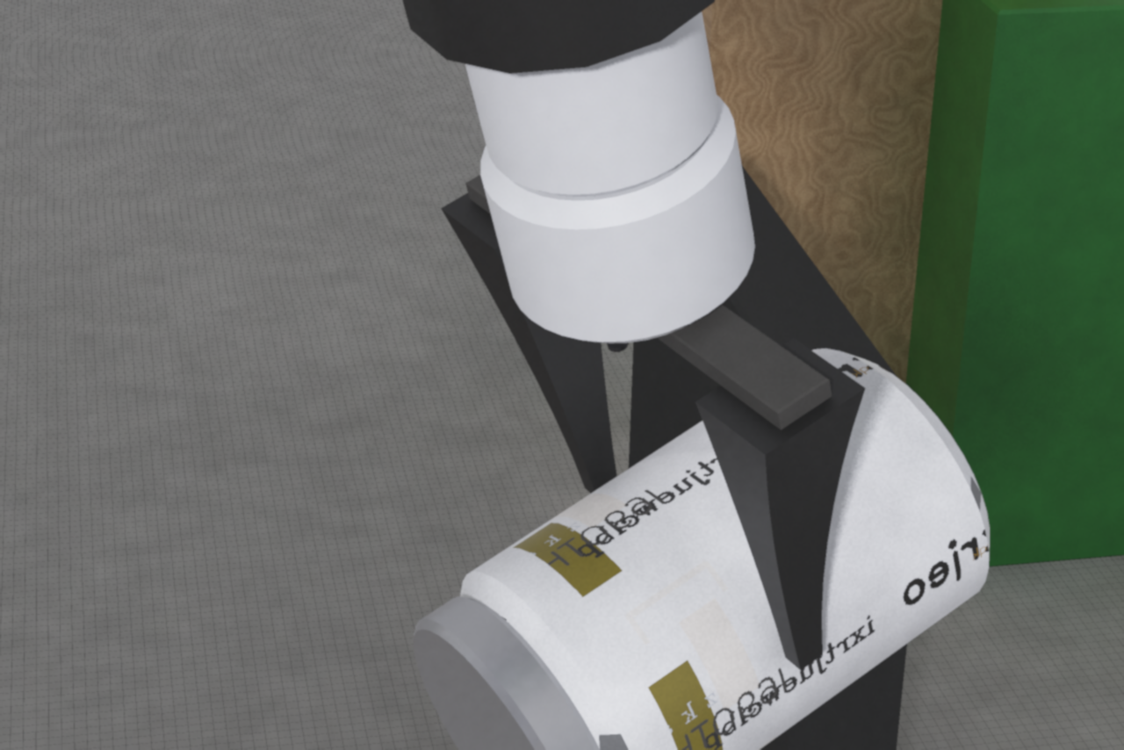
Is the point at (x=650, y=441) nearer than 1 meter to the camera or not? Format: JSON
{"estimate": false}

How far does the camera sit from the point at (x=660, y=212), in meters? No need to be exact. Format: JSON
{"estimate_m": 0.5}

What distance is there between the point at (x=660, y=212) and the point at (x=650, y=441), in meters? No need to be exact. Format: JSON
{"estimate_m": 1.9}

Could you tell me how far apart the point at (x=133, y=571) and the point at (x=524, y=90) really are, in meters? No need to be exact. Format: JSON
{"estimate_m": 2.4}

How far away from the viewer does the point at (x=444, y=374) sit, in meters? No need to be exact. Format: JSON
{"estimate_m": 3.3}

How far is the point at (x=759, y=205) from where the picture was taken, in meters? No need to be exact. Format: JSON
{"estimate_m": 2.2}

